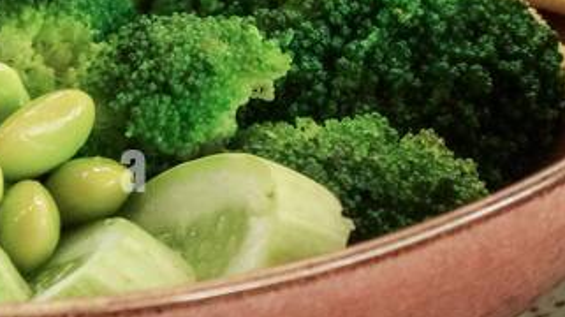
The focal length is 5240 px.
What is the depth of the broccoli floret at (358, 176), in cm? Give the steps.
Opposite edges: (238, 144), (487, 193)
Actual size ≈ 3.3 cm
Apparent size = sqrt((487 - 238)^2 + (193 - 144)^2) = 254 px
Distance = focal length * actual size / apparent size = 5240 * 3.3 / 254 = 68.1 cm
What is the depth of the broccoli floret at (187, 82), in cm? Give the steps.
Opposite edges: (86, 68), (289, 68)
Actual size ≈ 2.7 cm
Apparent size = 289 - 86 = 203 px
Distance = focal length * actual size / apparent size = 5240 * 2.7 / 203 = 69.7 cm
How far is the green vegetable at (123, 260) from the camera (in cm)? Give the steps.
Opposite edges: (33, 288), (194, 278)
Actual size ≈ 2.0 cm
Apparent size = sqrt((194 - 33)^2 + (288 - 278)^2) = 161 px
Distance = focal length * actual size / apparent size = 5240 * 2.0 / 161 = 65.1 cm
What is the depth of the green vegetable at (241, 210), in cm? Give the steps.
Opposite edges: (145, 231), (328, 191)
Actual size ≈ 2.4 cm
Apparent size = sqrt((328 - 145)^2 + (231 - 191)^2) = 187 px
Distance = focal length * actual size / apparent size = 5240 * 2.4 / 187 = 67.3 cm
